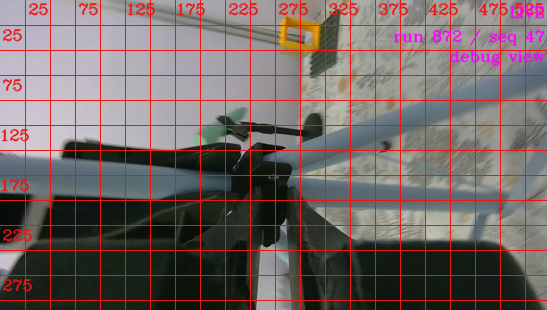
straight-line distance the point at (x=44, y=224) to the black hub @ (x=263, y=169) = 5.2 inches.
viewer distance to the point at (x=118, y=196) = 5.8 inches.
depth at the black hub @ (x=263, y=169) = 5.9 inches.
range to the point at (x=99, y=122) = 28.0 inches.
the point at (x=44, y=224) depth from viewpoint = 6.3 inches.
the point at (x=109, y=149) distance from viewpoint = 6.9 inches.
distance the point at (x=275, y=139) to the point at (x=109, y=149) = 26.9 inches.
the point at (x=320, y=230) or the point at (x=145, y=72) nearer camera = The point at (x=320, y=230).
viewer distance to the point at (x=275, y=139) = 33.4 inches.
